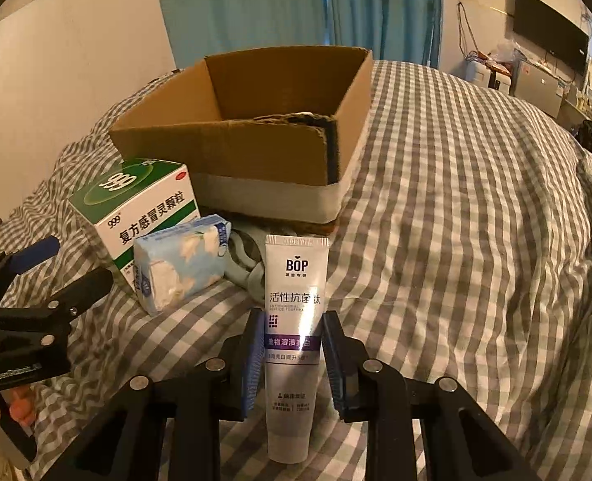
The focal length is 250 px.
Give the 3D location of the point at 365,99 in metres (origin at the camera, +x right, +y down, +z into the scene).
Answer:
(0.062, -0.127, 0.197)

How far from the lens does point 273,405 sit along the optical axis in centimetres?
9.5

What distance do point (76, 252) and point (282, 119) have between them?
276 millimetres

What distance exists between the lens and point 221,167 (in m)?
0.173

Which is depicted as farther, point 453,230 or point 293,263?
point 453,230

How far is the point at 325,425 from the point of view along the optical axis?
4.19 inches

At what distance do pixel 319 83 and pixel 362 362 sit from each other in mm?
300

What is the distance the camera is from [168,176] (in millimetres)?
147

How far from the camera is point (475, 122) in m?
0.289

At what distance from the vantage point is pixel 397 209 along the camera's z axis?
0.706 ft

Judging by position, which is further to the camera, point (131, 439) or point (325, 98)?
point (325, 98)

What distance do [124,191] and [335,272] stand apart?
0.528 feet

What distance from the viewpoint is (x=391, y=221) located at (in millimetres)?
205

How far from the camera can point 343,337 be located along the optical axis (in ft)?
0.301

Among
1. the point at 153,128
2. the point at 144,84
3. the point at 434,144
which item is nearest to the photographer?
the point at 153,128

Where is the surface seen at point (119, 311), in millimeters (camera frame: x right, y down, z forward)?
(-137, 54, 159)

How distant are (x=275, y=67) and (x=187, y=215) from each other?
0.737 feet

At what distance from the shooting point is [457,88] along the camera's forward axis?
0.351m

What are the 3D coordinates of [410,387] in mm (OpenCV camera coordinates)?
(36, 46, 64)

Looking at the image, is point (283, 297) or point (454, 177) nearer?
point (283, 297)

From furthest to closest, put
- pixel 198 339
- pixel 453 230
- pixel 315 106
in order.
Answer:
pixel 315 106 > pixel 453 230 > pixel 198 339

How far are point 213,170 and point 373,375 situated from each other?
0.547ft

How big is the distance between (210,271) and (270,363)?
0.299 ft
